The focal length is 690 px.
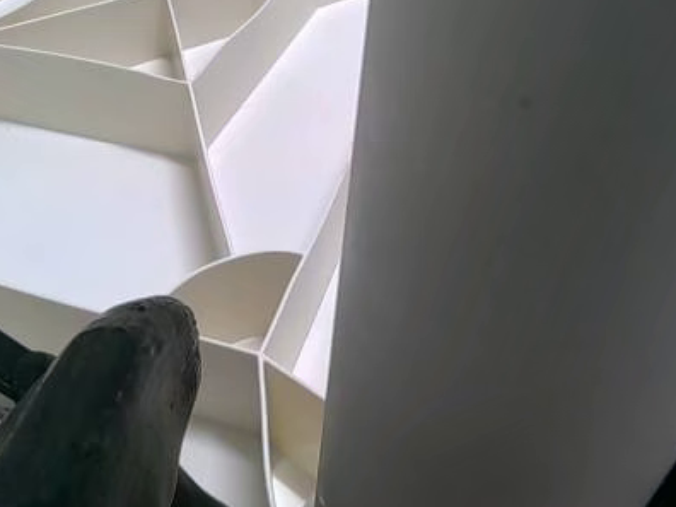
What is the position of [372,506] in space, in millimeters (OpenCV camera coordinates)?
(4, 27, 75)

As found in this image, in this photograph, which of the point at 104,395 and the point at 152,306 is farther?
the point at 152,306

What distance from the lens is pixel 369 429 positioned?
71 millimetres

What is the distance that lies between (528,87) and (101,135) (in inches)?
11.15

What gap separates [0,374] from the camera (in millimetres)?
123

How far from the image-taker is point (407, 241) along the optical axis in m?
0.06

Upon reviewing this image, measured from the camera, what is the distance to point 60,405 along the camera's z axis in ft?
0.21

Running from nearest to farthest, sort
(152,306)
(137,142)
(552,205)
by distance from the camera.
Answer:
(552,205) < (152,306) < (137,142)

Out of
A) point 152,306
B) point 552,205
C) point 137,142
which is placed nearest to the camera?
point 552,205

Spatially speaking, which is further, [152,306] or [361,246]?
[152,306]

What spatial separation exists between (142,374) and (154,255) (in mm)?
186

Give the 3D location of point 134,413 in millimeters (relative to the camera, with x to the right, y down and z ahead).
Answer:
(-20, 16, 69)

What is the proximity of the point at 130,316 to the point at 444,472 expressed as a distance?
0.04 meters

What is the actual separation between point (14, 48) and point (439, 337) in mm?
289

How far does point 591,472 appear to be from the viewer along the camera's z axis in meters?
0.06

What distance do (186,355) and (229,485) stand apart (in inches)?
3.94

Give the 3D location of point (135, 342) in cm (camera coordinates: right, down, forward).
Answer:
(-2.2, 1.0, 7.5)

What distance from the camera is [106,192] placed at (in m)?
0.28

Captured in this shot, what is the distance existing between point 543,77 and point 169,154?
26.5 centimetres

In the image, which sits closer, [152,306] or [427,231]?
[427,231]

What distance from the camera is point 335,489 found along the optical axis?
81 mm

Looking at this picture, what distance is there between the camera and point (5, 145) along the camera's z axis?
298 mm

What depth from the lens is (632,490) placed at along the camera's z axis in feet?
0.21
